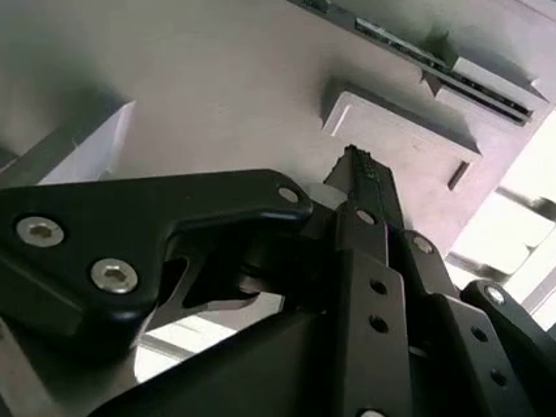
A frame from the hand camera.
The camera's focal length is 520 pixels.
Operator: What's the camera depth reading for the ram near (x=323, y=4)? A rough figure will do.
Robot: around 17 cm
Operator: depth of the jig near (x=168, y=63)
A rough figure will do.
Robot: around 19 cm
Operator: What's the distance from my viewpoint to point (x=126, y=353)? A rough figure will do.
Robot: around 8 cm
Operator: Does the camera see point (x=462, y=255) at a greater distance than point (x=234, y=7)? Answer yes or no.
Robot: yes
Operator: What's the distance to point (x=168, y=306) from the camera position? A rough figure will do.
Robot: around 10 cm
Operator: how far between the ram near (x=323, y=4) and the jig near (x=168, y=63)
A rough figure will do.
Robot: around 6 cm
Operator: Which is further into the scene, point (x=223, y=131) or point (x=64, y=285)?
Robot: point (x=223, y=131)
